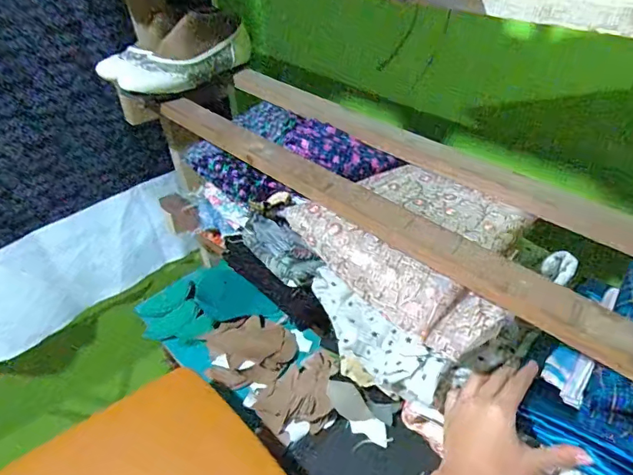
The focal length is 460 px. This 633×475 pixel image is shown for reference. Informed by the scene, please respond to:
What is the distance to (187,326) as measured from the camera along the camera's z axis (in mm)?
983

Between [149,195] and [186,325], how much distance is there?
0.299 metres

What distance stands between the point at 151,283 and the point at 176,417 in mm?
428

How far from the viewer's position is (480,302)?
43.9 cm

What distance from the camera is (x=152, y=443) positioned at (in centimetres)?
78.1

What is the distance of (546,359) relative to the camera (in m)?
0.461

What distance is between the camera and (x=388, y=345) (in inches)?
19.75

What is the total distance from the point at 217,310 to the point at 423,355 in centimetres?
63.9

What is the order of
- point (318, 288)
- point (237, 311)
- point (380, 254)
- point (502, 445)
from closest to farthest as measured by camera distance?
1. point (502, 445)
2. point (380, 254)
3. point (318, 288)
4. point (237, 311)

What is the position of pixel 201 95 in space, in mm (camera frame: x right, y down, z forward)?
(-188, -231, 756)

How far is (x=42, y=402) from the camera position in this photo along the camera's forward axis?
1060mm

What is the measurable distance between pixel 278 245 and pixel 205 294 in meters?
0.451

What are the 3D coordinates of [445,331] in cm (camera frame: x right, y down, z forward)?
(12.2, 8.9, 43.5)

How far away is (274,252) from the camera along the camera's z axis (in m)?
0.663

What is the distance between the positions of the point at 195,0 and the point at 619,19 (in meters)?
0.618

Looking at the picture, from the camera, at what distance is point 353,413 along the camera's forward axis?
79.7 centimetres

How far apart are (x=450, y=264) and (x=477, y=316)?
54 mm

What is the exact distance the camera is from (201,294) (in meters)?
1.046

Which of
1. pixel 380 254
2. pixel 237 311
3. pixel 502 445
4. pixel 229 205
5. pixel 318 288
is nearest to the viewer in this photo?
pixel 502 445

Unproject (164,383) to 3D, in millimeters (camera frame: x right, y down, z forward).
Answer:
(-260, 250, 792)

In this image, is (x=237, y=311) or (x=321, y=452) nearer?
(x=321, y=452)

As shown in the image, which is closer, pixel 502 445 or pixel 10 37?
pixel 502 445
